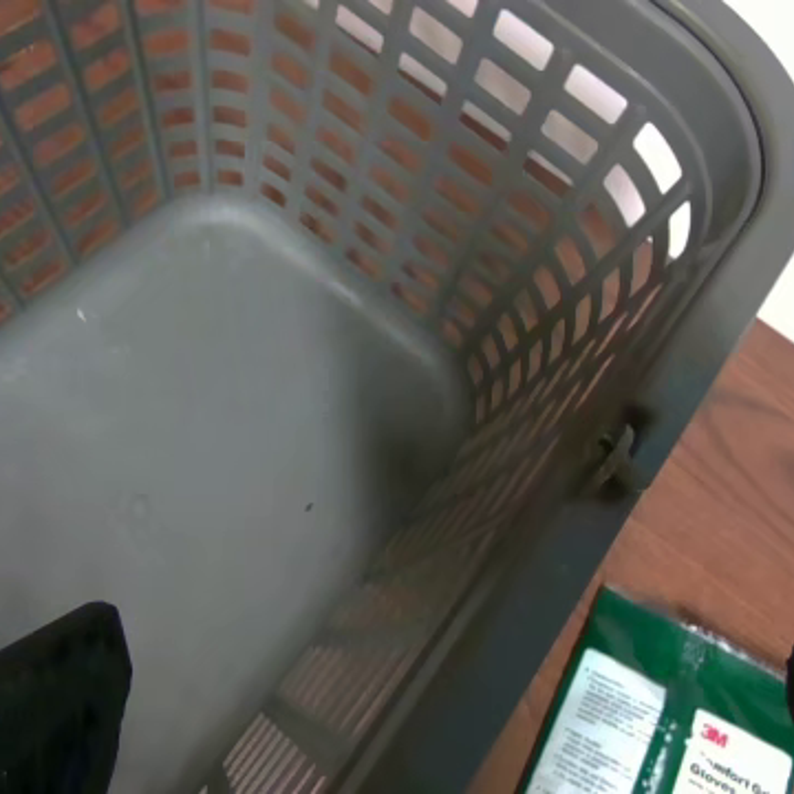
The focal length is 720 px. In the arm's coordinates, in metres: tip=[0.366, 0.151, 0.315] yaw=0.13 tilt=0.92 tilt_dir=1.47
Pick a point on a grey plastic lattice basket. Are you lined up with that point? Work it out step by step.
Grey plastic lattice basket: at (424, 217)
Where the gripper would land, going straight down: (289, 703)
Error right in the picture ≈ 0.040 m
Error up in the picture ≈ 0.240 m
Picture right, in the arm's axes = (cos(yaw), sin(yaw)) = (cos(0.13), sin(0.13)) = (0.992, 0.130)
Picture up, in the arm's axes = (-sin(yaw), cos(yaw)) = (-0.130, 0.992)
Move = error right · picture right + error up · picture up = 0.040 · (0.992, 0.130) + 0.240 · (-0.130, 0.992) = (0.008, 0.243) m
New position = tip + move = (0.366, 0.151) + (0.008, 0.243) = (0.374, 0.394) m
Distance to move = √(0.008² + 0.243²) = 0.243 m
Lined up (within 0.02 m)? 0.243 ≥ 0.02, so no
